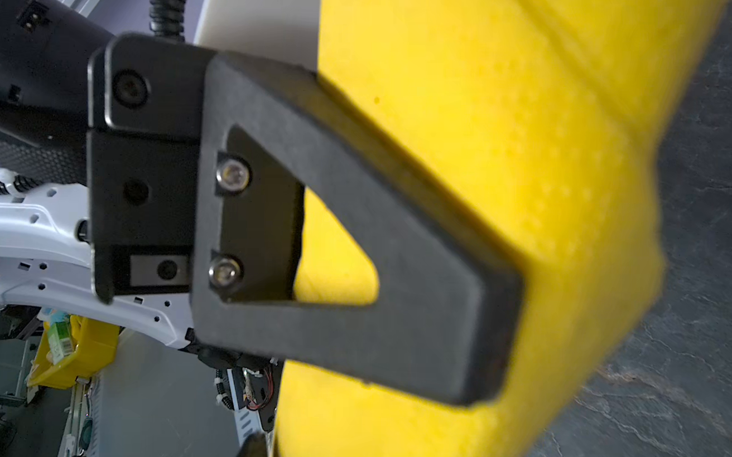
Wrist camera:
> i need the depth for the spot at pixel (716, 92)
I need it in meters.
The spot at pixel (716, 92) sits about 0.403 meters away.
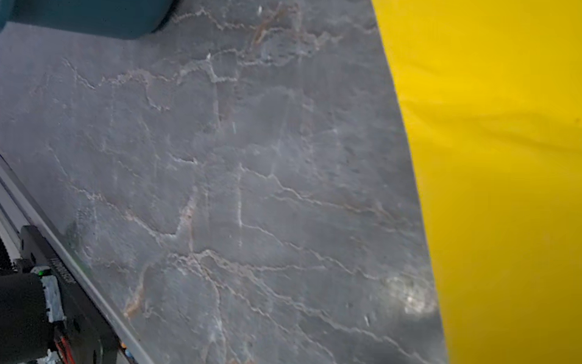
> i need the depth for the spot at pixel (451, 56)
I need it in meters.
The spot at pixel (451, 56) sits about 0.099 meters away.
